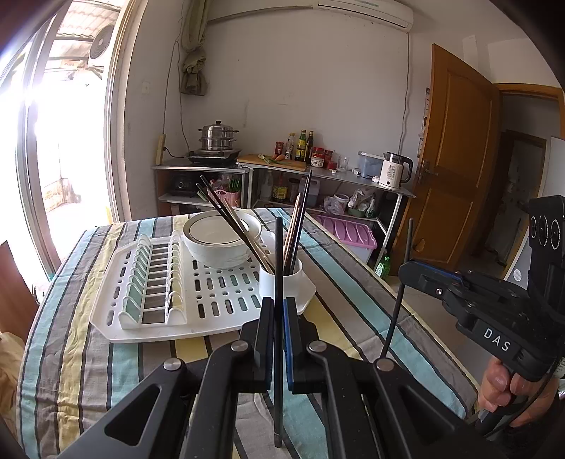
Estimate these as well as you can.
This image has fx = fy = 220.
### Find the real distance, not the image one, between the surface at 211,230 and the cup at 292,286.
0.207 m

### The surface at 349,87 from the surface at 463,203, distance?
1.310 m

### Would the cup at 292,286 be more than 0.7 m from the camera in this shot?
no

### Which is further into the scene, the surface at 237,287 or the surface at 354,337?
the surface at 237,287

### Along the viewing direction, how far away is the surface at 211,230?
0.426 m

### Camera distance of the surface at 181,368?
0.065 m

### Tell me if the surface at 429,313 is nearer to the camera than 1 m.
no

